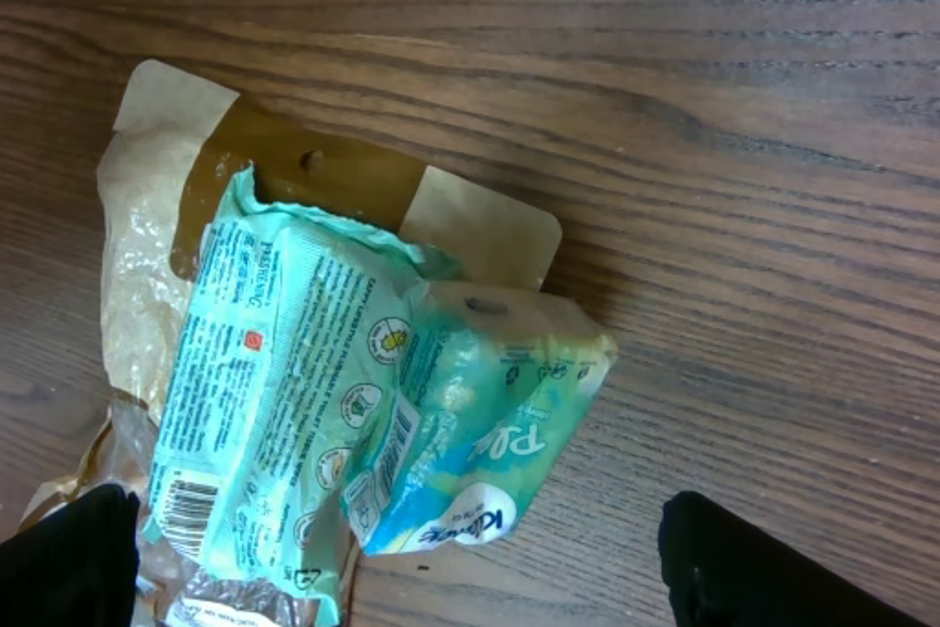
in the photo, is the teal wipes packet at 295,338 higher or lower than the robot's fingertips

higher

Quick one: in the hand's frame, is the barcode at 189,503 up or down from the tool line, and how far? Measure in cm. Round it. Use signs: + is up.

-6

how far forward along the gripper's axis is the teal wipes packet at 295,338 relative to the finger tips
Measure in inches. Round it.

3

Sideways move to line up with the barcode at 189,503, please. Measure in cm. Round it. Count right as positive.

-7

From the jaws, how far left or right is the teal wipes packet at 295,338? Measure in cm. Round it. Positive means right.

-3

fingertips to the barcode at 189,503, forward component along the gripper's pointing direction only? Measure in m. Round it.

0.06

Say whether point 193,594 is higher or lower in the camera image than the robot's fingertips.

lower

